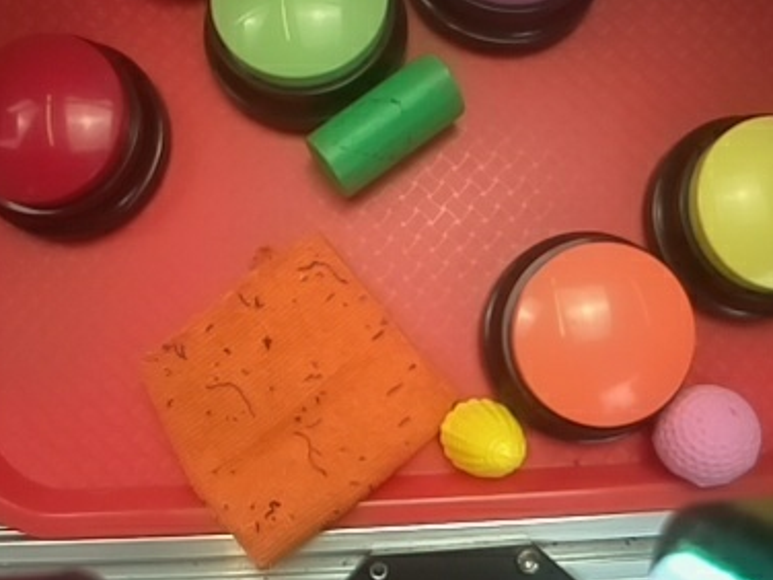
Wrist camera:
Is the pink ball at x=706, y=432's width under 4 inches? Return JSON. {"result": true}
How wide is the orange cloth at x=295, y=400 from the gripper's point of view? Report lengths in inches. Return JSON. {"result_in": 4.0}
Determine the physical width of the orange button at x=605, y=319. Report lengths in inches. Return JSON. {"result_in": 2.7}
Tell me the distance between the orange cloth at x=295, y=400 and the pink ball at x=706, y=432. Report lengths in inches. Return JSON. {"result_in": 6.2}
